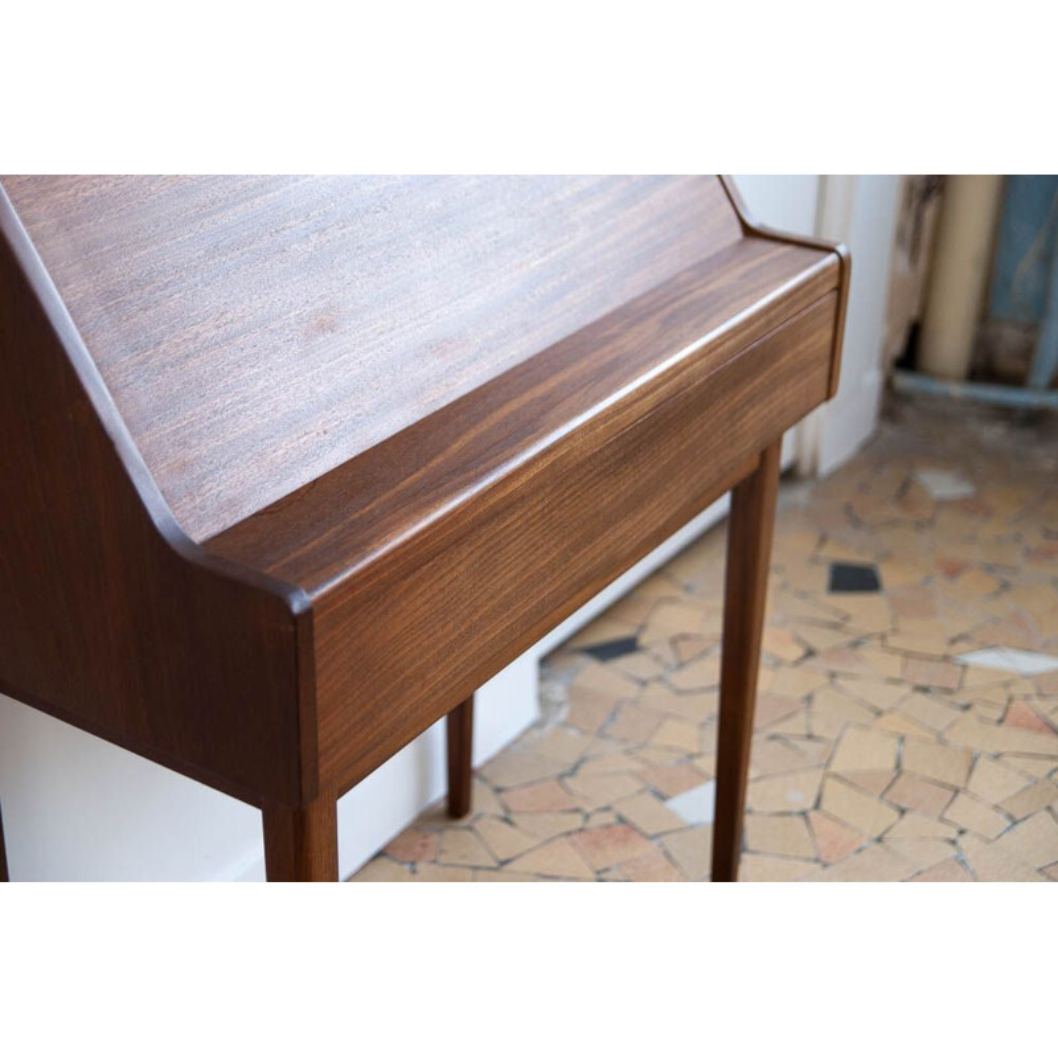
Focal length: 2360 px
Looking through the camera, the desk side panel at (545, 544) is about 6.8 feet away.
The tapered wooden leg at (743, 651) is at a depth of 8.8 feet.
From where the picture was taken, the vertical pipe at (959, 274) is about 14.4 feet away.
From the vertical pipe at (959, 274) to the desk side panel at (545, 544) it is 8.2 feet.
